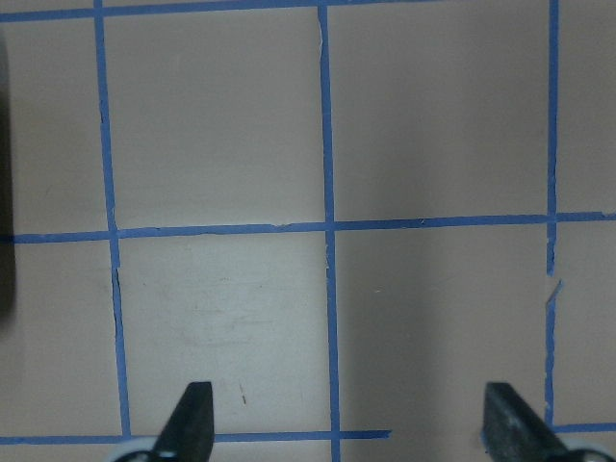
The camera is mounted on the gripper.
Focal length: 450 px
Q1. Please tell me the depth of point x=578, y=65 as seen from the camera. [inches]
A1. Roughly 18.5 in

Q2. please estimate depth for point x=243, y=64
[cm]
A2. Roughly 47.7 cm

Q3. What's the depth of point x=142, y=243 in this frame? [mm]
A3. Roughly 495 mm

